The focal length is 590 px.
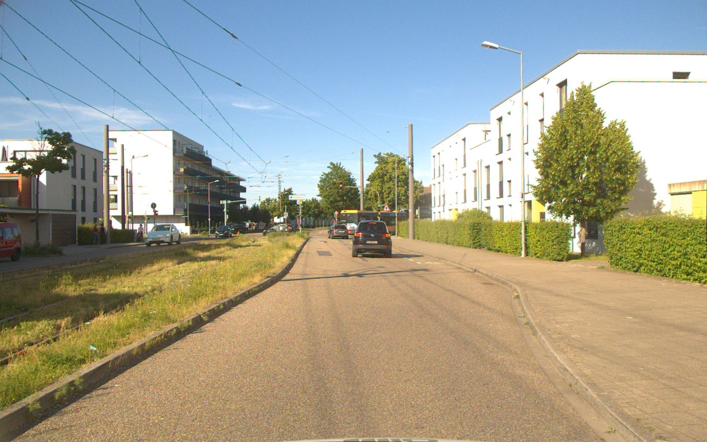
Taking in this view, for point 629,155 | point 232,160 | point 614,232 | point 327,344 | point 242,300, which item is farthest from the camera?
point 232,160

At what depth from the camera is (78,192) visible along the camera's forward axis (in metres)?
56.0

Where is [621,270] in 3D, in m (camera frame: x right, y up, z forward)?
(7.50, -1.45, 17.02)

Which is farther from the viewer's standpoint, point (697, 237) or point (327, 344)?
point (697, 237)

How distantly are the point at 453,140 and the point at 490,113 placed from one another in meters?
11.7

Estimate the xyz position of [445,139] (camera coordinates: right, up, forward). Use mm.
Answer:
(8238, 7104, 56834)

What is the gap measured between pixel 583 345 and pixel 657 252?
980cm

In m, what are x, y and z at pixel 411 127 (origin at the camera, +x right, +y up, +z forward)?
(4.76, 7.77, 54.01)

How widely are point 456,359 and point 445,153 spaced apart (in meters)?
51.3

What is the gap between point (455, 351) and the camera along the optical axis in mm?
7203

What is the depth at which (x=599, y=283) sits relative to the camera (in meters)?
13.7

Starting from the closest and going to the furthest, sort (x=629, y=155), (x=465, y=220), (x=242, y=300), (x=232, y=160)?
(x=242, y=300) → (x=629, y=155) → (x=465, y=220) → (x=232, y=160)

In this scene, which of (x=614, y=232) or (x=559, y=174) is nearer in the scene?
(x=614, y=232)

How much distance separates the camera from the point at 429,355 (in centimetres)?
703

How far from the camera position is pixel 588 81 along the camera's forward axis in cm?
2820

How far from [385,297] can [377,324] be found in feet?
10.7

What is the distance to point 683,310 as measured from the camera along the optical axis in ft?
30.5

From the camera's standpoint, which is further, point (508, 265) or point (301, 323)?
point (508, 265)

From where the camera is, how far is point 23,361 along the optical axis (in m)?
6.77

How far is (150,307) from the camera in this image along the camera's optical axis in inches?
357

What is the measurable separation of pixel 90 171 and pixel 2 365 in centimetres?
5897

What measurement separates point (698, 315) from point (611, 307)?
148 cm

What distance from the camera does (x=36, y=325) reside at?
8.74m
